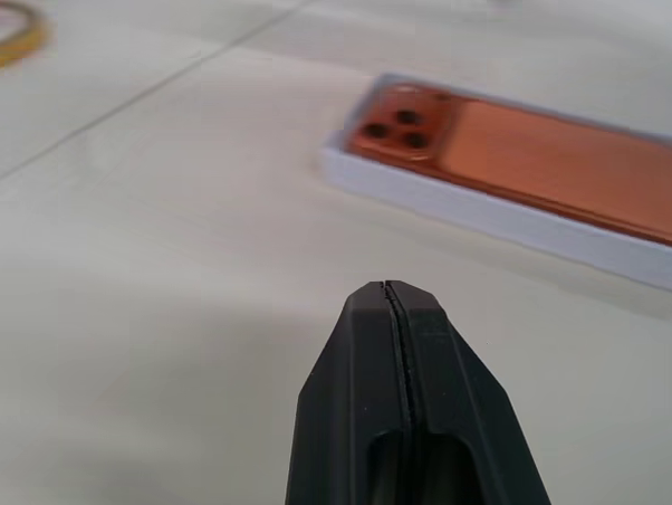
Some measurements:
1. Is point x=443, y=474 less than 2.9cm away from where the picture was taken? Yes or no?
No
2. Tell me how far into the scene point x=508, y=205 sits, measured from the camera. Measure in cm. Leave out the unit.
17.8
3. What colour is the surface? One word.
White
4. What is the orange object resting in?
A shallow white box
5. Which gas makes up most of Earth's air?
Nitrogen
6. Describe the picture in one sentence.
A closed black gripper points over a pale surface toward an orange phone-like object in a shallow white box, with part of a yellow ring at the top left.
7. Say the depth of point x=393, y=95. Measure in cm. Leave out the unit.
22.5
